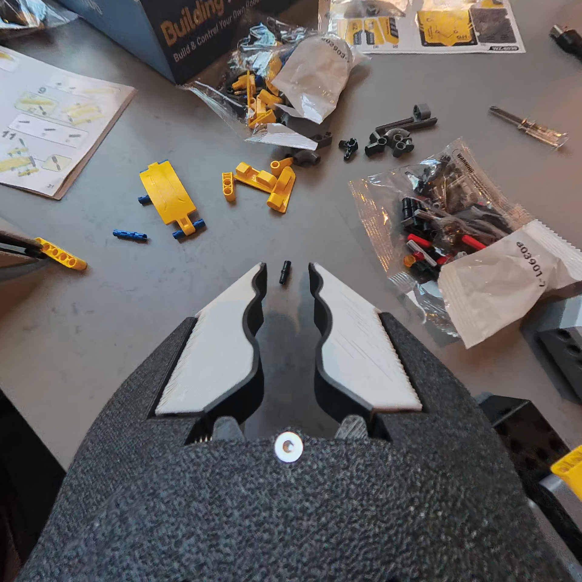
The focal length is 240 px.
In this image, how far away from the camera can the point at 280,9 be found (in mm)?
248

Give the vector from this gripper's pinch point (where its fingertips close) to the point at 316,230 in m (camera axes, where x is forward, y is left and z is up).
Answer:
(0.025, -0.019, 0.030)

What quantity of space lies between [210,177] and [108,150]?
94 millimetres

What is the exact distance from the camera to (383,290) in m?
0.162

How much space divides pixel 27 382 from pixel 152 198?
0.140 m

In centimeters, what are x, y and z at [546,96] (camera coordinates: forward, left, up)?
(20.9, -21.8, 16.6)

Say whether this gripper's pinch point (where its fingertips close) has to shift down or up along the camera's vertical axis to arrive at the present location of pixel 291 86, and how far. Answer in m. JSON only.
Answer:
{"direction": "up", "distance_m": 0.134}

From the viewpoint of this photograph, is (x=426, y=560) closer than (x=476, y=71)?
Yes

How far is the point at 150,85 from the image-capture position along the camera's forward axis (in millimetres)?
226

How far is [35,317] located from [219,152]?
176 millimetres

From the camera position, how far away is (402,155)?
195 millimetres

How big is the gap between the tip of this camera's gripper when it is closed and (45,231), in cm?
18.9

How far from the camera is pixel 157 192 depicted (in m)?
0.173

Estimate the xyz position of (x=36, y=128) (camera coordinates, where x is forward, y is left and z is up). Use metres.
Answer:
(0.210, 0.220, 0.140)

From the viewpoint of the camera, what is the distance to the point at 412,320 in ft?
0.511

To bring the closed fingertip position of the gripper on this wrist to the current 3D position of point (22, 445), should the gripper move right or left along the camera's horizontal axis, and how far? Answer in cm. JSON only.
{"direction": "left", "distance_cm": 24.2}

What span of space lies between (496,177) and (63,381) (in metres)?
0.331

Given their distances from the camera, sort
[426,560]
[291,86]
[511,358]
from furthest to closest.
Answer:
[291,86] > [511,358] > [426,560]

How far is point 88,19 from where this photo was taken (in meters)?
0.245

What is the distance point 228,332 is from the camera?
8.7cm

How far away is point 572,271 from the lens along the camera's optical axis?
0.154 metres

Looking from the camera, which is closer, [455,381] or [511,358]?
[455,381]

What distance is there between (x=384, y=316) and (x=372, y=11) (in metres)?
0.337

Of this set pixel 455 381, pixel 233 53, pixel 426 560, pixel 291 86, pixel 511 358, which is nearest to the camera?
pixel 426 560

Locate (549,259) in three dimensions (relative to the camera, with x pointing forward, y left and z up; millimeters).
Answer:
(139, -147, 18)

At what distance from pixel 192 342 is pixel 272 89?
218 millimetres

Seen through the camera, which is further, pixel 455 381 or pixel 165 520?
pixel 455 381
